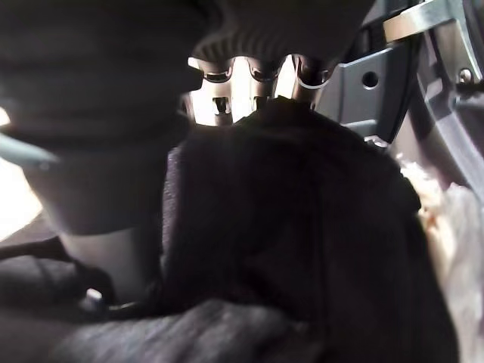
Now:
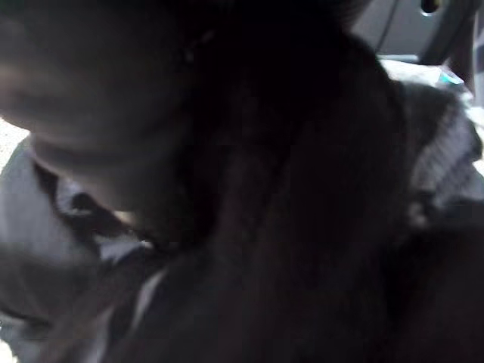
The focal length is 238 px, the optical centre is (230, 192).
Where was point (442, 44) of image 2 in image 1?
[394, 106]
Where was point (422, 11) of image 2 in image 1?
[365, 86]
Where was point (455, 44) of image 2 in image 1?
[407, 104]
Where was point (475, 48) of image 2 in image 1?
[426, 102]
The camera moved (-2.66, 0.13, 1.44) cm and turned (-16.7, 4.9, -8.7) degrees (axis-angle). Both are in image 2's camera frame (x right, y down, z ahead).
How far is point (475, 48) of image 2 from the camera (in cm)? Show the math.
Match in image 1: (426, 102)
Lens distortion: too large to triangulate
Depth ~ 20.1 cm
